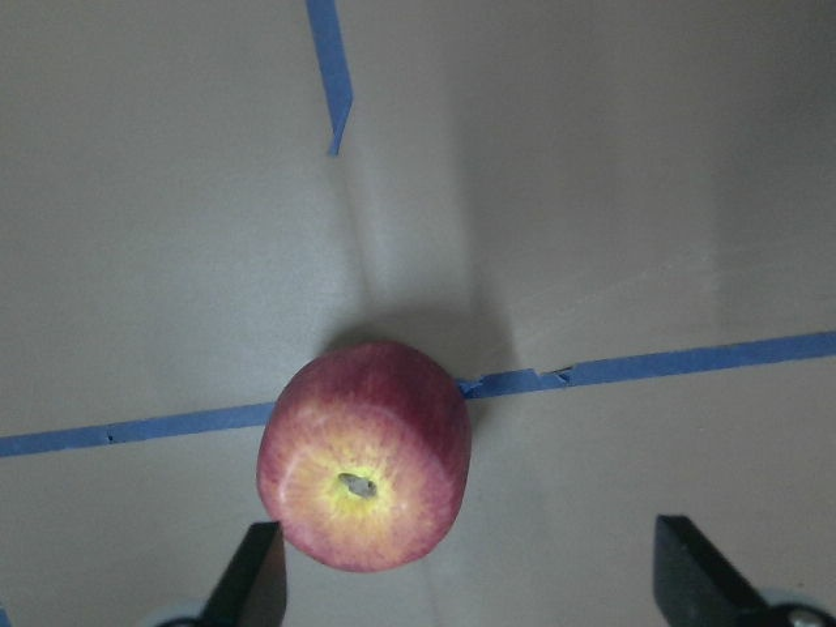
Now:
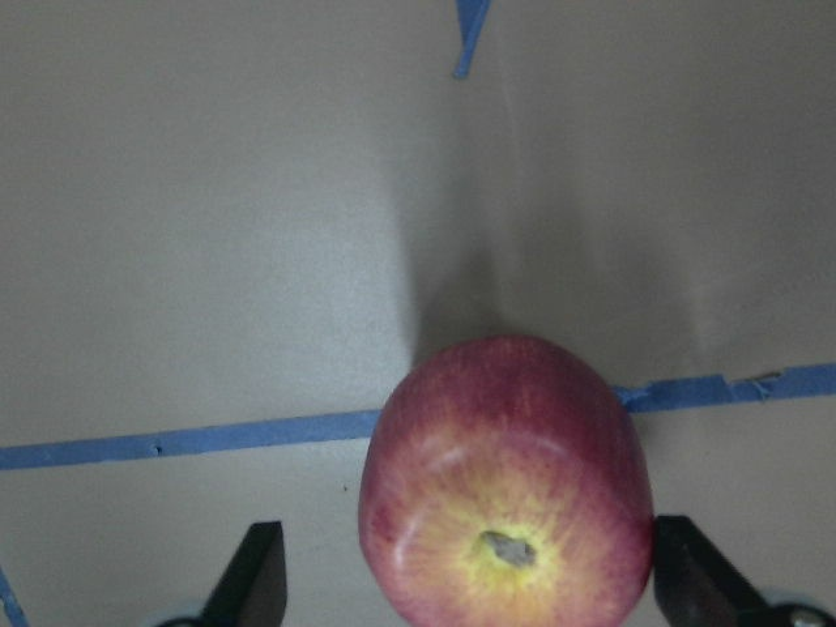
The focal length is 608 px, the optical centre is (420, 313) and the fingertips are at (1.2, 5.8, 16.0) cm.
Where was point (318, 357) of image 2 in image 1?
[236, 360]
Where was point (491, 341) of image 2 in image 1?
[359, 345]
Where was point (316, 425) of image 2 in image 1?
[236, 414]
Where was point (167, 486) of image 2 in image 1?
[118, 468]
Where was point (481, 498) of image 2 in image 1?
[335, 449]
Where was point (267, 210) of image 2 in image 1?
[193, 249]
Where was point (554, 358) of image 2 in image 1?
[400, 356]
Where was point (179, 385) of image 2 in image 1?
[126, 385]
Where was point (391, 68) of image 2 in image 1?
[282, 147]
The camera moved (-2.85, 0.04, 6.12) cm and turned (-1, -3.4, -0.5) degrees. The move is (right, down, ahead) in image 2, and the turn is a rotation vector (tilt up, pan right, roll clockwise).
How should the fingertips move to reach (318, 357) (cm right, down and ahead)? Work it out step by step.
Same point in image 1: (236, 360)
Lens distortion: small
Without the rotation = (236, 360) rotated by (1, 3.4, 0.5) degrees = (275, 347)
Shift in x = 275 - 318 = -43 px
Pixels from centre = 275 - 420 = -145 px
Depth = (focal length * move right - pixels from centre * move ahead) / shift = (608 * (-2.85) - (-145) * 6.12) / (-43) = (-1732.8 - (-887.4)) / (-43) = -845.4 / (-43) = 19.7 cm
Right of the camera = (x - centre x) * depth / focal length = (318 - 420) * 19.7 / 608 = -3.3 cm
Down from the camera = (y - centre y) * depth / focal length = (357 - 313) * 19.7 / 608 = 1.4 cm
Offset = (right, down, depth) - fingertips = (-3.3, 1.4, 19.7) - (1.2, 5.8, 16.0) = (-4.5, -4.4, 3.7) cm
Is that point where the fingertips would close? no
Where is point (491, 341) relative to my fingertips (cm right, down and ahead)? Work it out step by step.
Same point in image 1: (359, 345)
Lens distortion: small
Without the rotation = (359, 345) rotated by (1, 3.4, 0.5) degrees = (395, 334)
Shift in x = 395 - 491 = -96 px
Pixels from centre = 395 - 420 = -25 px
Depth = (focal length * move right - pixels from centre * move ahead) / shift = (608 * (-2.85) - (-25) * 6.12) / (-96) = (-1732.8 - (-153)) / (-96) = -1579.8 / (-96) = 16.5 cm
Right of the camera = (x - centre x) * depth / focal length = (491 - 420) * 16.5 / 608 = 1.9 cm
Down from the camera = (y - centre y) * depth / focal length = (341 - 313) * 16.5 / 608 = 0.8 cm
Offset = (right, down, depth) - fingertips = (1.9, 0.8, 16.5) - (1.2, 5.8, 16.0) = (0.7, -5.0, 0.5) cm
Is that point where the fingertips would close? no
